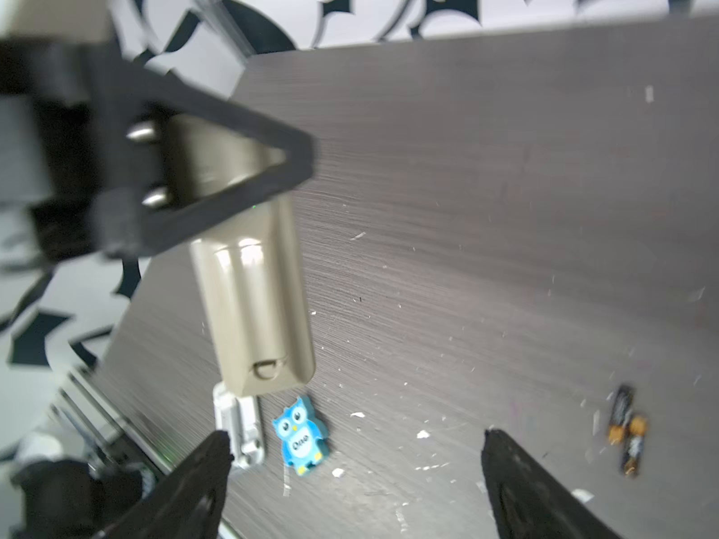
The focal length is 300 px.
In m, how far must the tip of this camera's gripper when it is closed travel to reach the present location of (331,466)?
0.29

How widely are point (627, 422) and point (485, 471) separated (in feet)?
0.83

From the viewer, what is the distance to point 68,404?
0.57 metres

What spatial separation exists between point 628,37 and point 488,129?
0.579ft

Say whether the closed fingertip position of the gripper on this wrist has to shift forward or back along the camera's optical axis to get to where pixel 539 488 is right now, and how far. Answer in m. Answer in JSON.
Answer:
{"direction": "back", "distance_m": 0.027}

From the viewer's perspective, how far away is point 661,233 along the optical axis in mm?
288

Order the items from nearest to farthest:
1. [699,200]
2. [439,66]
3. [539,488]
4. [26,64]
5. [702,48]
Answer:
1. [539,488]
2. [26,64]
3. [699,200]
4. [702,48]
5. [439,66]

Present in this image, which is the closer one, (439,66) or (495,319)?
(495,319)

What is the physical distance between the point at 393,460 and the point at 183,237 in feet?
0.99

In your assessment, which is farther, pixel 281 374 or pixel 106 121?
pixel 281 374

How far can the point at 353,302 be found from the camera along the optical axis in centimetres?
39.5

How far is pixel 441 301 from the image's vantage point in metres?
0.35

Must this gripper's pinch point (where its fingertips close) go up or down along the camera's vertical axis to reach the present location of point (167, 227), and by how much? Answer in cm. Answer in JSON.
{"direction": "up", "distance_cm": 6.6}

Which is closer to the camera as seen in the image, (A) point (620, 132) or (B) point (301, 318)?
(B) point (301, 318)

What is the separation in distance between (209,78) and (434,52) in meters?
0.51

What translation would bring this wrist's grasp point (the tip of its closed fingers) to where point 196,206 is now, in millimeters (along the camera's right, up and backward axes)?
(-63, 75, -25)

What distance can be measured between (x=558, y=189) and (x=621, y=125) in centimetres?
9.1

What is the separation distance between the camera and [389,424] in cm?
33.0

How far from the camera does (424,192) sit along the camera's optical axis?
404 mm

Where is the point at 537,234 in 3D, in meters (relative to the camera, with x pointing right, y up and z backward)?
(0.194, 0.035, -0.331)

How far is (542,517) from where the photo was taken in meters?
0.07

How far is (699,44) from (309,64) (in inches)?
21.89

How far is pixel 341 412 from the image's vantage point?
1.165 feet

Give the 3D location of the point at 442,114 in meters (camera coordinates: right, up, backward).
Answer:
(0.118, 0.206, -0.432)

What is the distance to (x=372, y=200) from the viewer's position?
43.3 centimetres

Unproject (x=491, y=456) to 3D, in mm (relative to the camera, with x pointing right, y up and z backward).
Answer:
(39, -52, -89)

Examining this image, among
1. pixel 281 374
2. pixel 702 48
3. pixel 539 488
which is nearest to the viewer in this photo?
pixel 539 488
